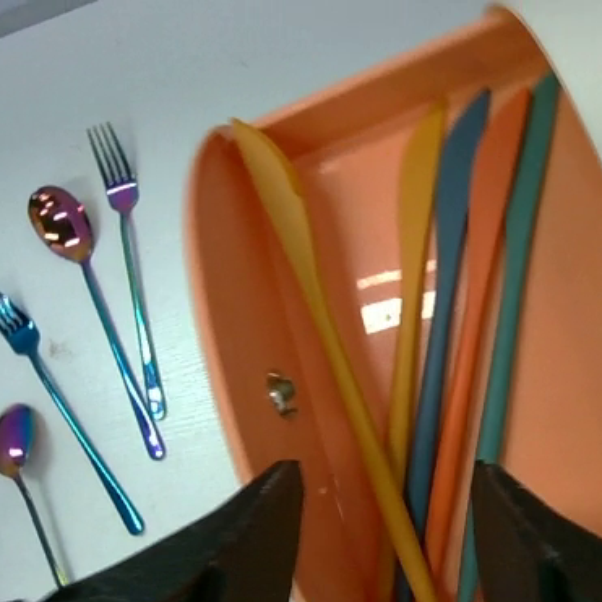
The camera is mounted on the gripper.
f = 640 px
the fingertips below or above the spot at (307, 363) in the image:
Below
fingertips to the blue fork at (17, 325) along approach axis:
25 centimeters
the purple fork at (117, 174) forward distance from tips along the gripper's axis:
33 centimeters
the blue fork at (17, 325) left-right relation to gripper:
Left
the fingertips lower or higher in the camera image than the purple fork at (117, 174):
Lower
